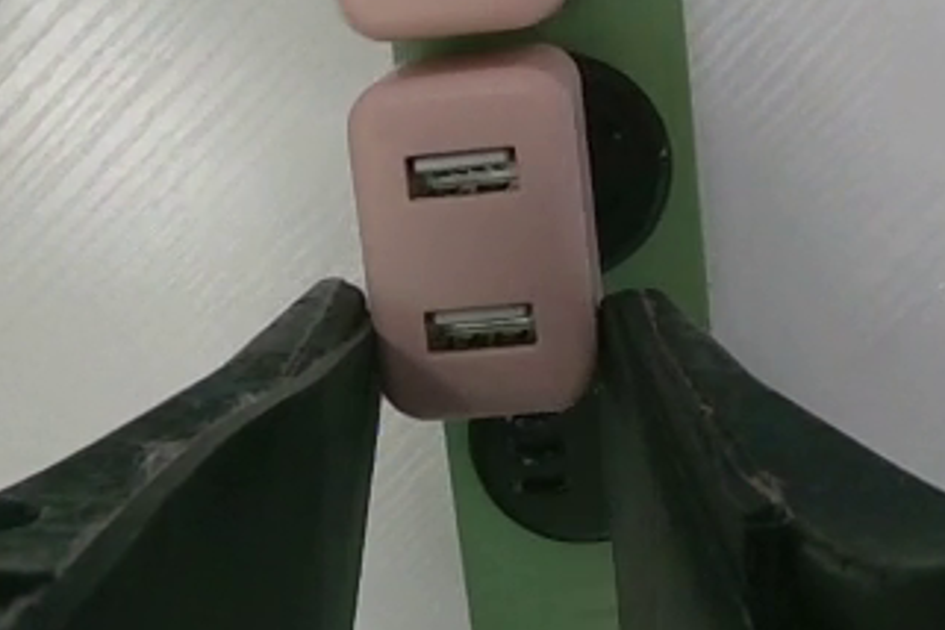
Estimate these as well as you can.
Query: A robot must reject the incorrect claim about distance to the camera. Which does it reject: the long dark-green plastic power strip @ (554, 610) is nearer or the pink two-port USB charger plug @ (475, 239) is nearer?
Result: the long dark-green plastic power strip is nearer
Query: If you swept your eyes down from the top edge of the picture, which of the pink two-port USB charger plug @ (475, 239) or the long dark-green plastic power strip @ (554, 610) would you come to first?
Result: the pink two-port USB charger plug
Query: If the photo is revealed on screen with an upward wipe, which of the pink two-port USB charger plug @ (475, 239) or the long dark-green plastic power strip @ (554, 610) shows up first?
Result: the long dark-green plastic power strip
